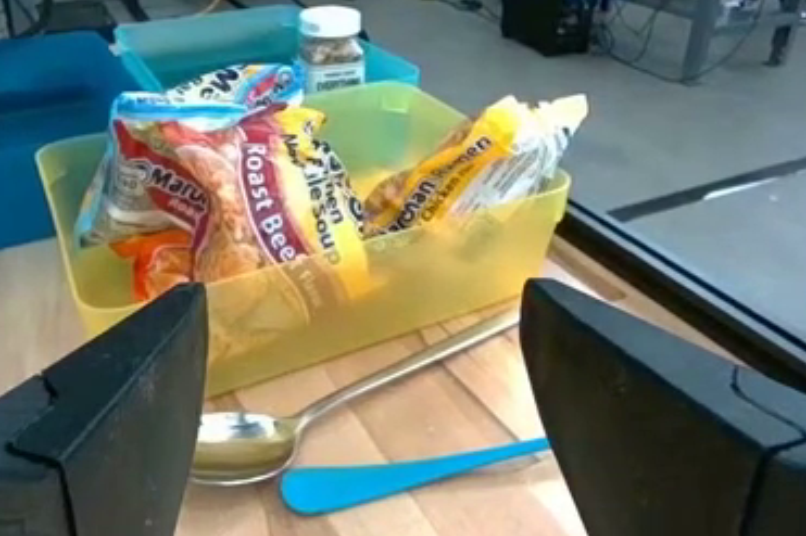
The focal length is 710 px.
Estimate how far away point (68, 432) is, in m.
0.063
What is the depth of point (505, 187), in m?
0.337
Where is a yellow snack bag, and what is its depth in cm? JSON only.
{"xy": [487, 168], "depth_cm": 33.1}
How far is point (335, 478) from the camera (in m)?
0.283
